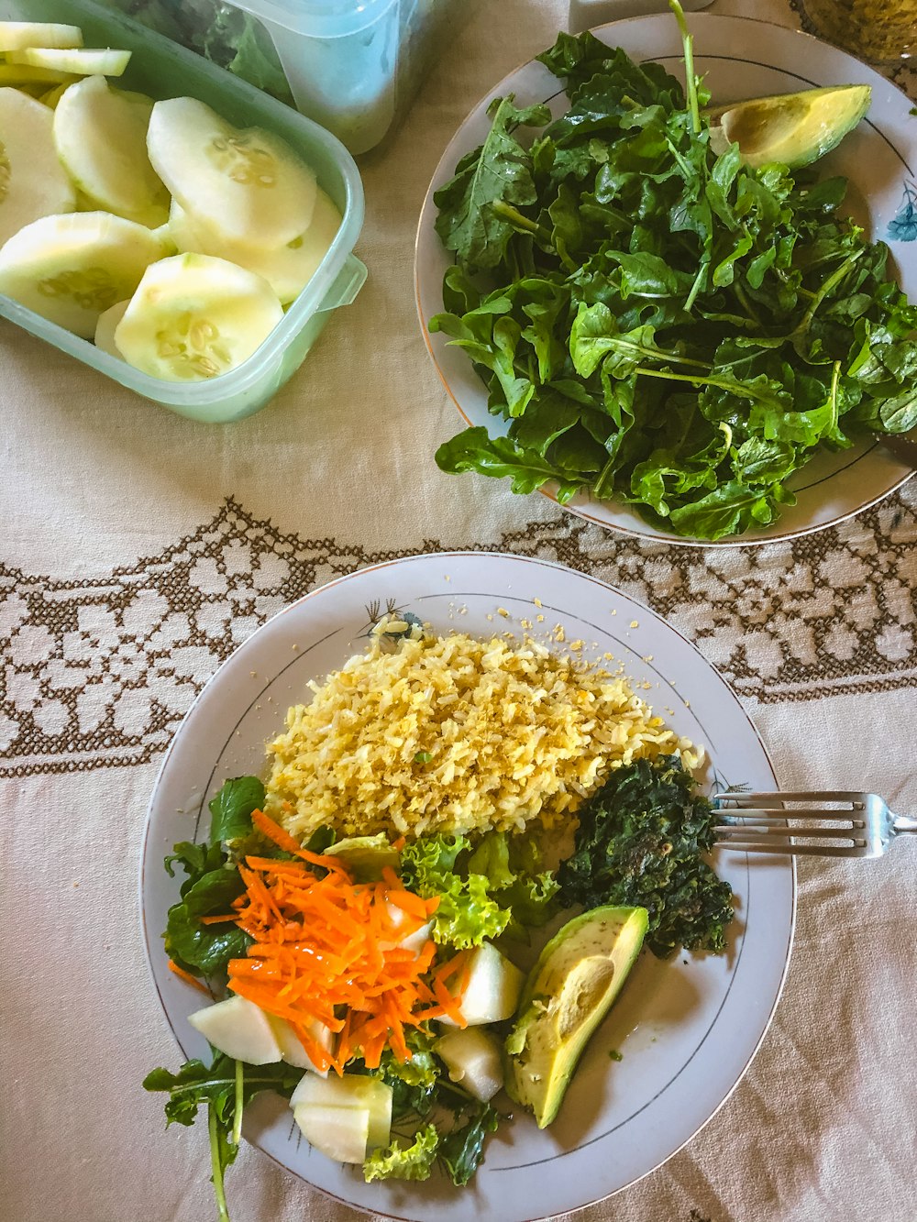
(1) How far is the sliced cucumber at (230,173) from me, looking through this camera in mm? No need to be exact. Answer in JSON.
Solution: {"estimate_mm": 466}
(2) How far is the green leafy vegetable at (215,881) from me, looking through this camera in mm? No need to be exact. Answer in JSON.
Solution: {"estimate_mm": 441}
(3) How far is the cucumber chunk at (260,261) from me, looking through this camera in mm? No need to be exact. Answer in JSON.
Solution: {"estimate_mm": 473}
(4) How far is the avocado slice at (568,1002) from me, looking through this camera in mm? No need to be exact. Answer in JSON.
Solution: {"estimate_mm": 444}
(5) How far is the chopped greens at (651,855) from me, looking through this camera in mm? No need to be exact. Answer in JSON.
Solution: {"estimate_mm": 450}
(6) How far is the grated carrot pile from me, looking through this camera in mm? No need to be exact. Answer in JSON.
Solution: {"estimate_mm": 417}
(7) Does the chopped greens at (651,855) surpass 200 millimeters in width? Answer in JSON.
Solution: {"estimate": false}
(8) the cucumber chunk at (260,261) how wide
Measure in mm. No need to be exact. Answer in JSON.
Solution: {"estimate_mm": 47}
